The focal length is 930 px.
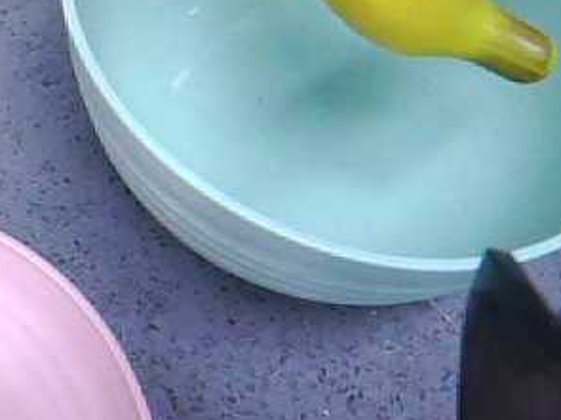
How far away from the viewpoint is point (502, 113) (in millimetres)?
357

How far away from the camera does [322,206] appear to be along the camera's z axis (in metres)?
0.35

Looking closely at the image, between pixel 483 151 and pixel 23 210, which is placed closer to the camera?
pixel 23 210

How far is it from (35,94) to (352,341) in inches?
6.01

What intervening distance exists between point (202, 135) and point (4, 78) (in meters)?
0.08

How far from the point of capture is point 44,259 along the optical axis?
32.3 centimetres

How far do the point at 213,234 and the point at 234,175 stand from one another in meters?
0.09

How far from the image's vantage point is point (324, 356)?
0.33 metres

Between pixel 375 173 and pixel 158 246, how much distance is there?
0.296 feet

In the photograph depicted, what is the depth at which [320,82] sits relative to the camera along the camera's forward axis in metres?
0.38

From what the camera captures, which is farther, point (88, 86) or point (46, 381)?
point (46, 381)

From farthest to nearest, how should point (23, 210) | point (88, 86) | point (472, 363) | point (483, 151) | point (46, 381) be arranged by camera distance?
point (483, 151) > point (23, 210) > point (46, 381) > point (88, 86) > point (472, 363)

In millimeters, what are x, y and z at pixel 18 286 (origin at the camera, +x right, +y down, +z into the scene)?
(-84, 24, 296)

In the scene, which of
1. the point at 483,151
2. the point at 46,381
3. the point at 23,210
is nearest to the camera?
the point at 46,381

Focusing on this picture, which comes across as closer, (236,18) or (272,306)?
(272,306)

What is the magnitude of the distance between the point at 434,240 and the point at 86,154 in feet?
0.43

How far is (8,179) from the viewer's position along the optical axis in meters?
0.34

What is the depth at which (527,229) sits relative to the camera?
305mm

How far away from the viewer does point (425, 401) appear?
13.14 inches

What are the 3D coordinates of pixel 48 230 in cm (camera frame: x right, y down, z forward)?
(-8.2, 0.7, 32.8)

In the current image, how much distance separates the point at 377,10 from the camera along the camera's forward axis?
0.837 feet

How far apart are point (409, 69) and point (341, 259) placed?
16.4 centimetres

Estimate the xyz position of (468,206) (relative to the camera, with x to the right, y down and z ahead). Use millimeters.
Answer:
(68, -2, 341)
